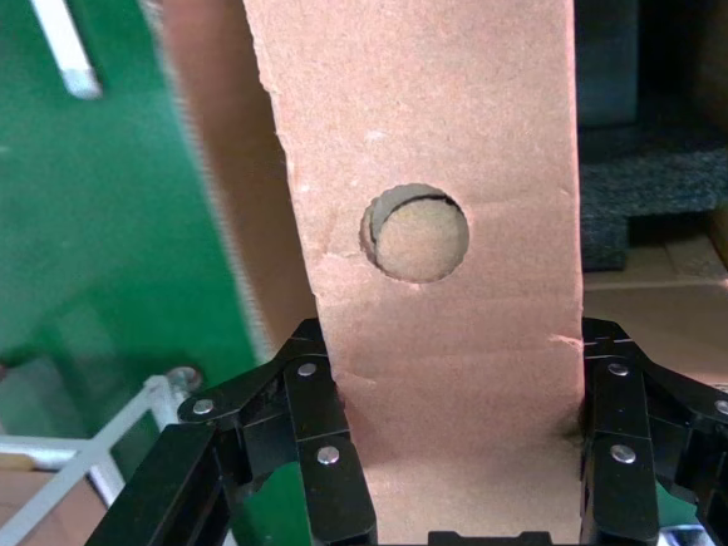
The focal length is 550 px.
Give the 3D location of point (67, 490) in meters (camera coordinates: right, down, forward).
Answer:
(-0.546, 0.402, 1.047)

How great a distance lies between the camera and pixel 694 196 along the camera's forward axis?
1.149ft

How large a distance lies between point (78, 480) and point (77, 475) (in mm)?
14

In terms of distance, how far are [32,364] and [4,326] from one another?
0.130 meters

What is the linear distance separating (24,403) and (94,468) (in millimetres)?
674

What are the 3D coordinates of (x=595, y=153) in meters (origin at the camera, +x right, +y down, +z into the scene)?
(0.162, -0.084, 0.370)

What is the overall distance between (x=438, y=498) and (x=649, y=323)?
0.813 ft

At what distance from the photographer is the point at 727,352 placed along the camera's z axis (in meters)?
0.278

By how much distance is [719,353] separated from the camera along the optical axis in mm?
278

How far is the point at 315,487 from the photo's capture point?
0.299 feet

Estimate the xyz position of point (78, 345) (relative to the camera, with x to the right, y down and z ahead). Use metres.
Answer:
(-0.728, 0.188, 1.465)

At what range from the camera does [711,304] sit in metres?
0.324

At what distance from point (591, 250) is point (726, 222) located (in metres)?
0.095

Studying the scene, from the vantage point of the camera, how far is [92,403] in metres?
1.574

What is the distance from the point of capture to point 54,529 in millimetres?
1030

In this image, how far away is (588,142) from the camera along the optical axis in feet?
1.289

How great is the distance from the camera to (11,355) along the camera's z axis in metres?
1.540
